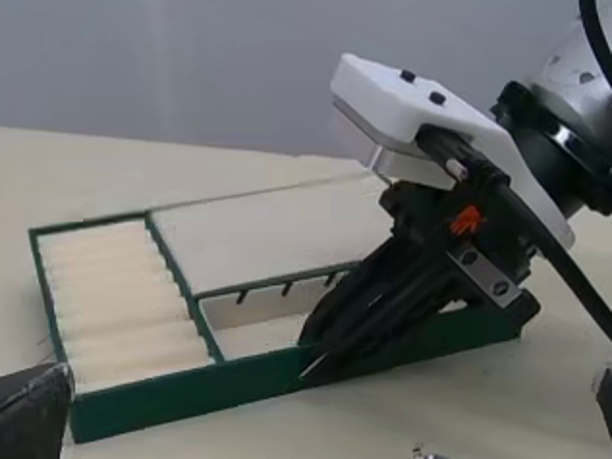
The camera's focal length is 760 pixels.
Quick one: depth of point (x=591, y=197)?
Approximately 29.3 centimetres.

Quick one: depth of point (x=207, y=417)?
Approximately 29.9 centimetres.

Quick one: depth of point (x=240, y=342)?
Approximately 34.7 centimetres.

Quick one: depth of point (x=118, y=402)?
Approximately 28.4 centimetres.

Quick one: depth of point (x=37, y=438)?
Approximately 8.3 centimetres.

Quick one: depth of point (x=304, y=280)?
Approximately 37.6 centimetres.

